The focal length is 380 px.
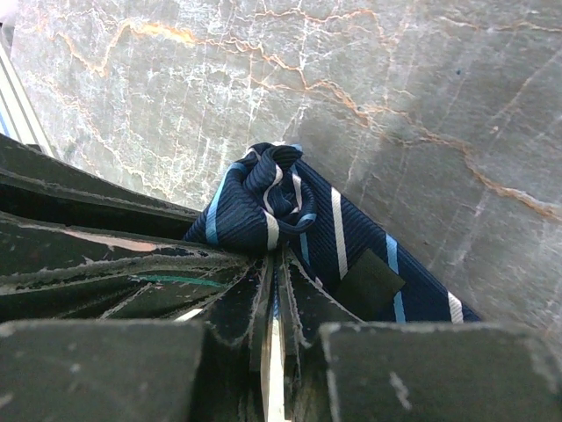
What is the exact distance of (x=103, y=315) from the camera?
95 millimetres

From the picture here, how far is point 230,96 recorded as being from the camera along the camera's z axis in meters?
0.174

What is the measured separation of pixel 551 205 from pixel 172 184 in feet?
0.560

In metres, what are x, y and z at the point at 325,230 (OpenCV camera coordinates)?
(0.016, 0.007, 0.137)

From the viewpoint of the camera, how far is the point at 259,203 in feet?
0.403

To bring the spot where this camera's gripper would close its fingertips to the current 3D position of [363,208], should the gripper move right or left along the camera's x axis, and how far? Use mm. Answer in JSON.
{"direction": "right", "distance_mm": 31}

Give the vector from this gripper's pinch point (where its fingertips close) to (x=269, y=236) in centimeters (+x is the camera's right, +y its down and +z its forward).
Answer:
(-0.1, -0.9, -3.0)

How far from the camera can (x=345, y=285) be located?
13.1 cm

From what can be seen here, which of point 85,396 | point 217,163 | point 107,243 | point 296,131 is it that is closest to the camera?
point 85,396

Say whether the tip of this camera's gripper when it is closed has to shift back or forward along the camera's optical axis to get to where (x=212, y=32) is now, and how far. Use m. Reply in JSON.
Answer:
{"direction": "forward", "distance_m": 0.030}

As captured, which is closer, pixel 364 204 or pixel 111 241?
pixel 111 241

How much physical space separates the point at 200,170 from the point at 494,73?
0.133 meters

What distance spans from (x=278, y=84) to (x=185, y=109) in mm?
64

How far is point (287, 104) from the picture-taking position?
15.1 cm

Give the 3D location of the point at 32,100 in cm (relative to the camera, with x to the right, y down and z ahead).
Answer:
(-23.7, -10.5, 35.8)

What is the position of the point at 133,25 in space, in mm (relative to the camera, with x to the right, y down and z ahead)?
(-89, -111, 227)

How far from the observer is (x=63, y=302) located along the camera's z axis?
84 millimetres

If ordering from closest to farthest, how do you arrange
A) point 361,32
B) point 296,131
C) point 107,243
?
1. point 107,243
2. point 361,32
3. point 296,131

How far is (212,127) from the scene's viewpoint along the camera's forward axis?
183mm

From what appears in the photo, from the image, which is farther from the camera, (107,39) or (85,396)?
(107,39)

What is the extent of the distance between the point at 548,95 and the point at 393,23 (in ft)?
0.167

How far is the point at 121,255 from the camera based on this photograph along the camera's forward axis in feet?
0.289

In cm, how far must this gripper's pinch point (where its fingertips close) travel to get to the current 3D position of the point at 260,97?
6.7

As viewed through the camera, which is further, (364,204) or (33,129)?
(33,129)

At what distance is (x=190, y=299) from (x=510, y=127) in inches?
4.04

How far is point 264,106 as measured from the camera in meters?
0.160

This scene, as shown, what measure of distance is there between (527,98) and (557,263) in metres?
0.043
